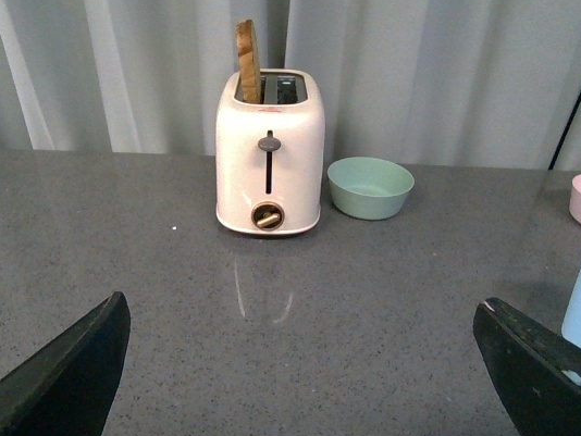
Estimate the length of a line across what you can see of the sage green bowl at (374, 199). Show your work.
Real span ≈ 11.6 cm
Edges: (330, 188), (411, 188)
Span in the image = 411 − 330 = 81 px
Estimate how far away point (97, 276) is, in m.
0.49
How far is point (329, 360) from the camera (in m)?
0.39
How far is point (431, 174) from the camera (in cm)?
72.8
